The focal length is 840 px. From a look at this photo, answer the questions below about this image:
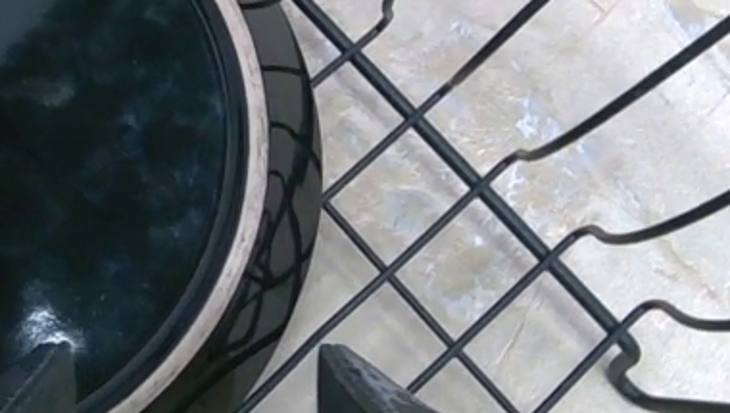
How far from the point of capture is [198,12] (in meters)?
0.206

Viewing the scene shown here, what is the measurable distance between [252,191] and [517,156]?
104 millimetres

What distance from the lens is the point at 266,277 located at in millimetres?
209

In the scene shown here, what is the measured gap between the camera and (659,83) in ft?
0.956

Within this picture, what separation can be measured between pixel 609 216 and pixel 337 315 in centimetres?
9.3

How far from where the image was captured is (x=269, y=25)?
0.231 m

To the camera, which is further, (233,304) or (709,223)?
(709,223)

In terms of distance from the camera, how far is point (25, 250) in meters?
0.186

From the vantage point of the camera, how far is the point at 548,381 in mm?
260

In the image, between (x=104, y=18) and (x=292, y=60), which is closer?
(x=104, y=18)

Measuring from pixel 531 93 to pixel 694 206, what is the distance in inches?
2.41

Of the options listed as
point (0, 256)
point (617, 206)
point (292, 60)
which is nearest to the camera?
point (0, 256)

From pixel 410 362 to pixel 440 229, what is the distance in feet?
0.133

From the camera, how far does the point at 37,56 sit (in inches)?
7.70

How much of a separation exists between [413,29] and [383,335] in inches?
3.85

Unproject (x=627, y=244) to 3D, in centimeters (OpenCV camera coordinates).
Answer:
(7.8, 1.1, 27.6)

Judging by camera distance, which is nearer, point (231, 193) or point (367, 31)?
point (231, 193)

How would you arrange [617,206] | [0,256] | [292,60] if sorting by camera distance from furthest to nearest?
[617,206], [292,60], [0,256]

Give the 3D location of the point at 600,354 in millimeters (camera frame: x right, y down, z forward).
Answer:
(67, 43, 265)

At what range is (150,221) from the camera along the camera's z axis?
0.195m

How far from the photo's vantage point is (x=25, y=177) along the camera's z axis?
18.9 centimetres

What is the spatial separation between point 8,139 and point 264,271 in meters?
0.071

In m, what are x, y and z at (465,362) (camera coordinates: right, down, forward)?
(0.027, 0.044, 0.252)
